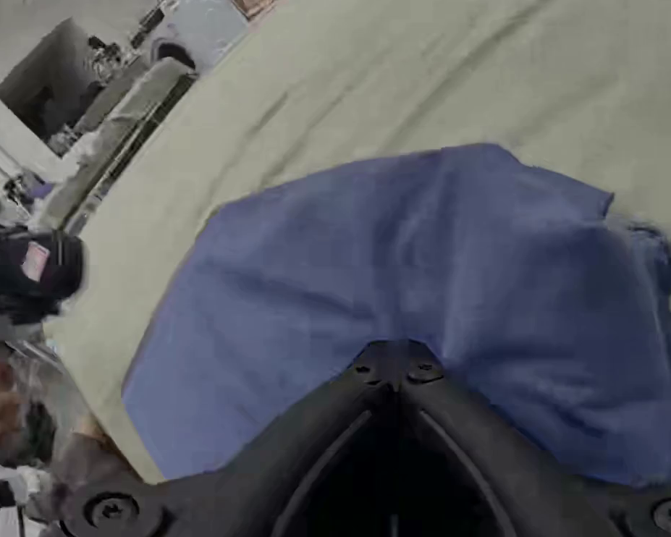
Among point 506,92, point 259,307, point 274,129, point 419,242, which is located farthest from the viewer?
point 274,129

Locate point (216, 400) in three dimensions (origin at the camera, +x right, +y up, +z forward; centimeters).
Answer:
(-4.6, -5.2, 15.3)

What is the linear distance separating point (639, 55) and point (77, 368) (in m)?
0.58

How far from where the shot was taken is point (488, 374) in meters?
0.10

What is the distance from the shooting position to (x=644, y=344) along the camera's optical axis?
7.6 cm

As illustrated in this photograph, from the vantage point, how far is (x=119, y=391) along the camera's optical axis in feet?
1.04

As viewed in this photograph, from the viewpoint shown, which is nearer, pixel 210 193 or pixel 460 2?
pixel 460 2

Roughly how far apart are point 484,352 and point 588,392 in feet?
0.09

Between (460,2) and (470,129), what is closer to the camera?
(470,129)

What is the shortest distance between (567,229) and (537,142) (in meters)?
0.10

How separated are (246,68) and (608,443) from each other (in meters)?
0.79

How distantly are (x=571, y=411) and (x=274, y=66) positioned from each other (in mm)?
597

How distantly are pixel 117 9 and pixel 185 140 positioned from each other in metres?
7.58

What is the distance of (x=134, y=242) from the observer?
50.9 centimetres

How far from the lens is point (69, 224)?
1557 mm

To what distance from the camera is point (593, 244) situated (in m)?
0.08

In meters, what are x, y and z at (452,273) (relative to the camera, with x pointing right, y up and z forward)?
(0.032, -0.002, 0.110)

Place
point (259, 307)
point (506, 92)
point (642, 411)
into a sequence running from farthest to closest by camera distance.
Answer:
point (506, 92) → point (259, 307) → point (642, 411)

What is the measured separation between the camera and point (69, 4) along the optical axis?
5.23m

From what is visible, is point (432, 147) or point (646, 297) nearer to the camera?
point (646, 297)

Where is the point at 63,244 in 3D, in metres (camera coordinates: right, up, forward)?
(-0.151, 0.005, 0.200)

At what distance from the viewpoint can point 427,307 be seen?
114 mm

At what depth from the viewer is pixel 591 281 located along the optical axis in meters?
0.08
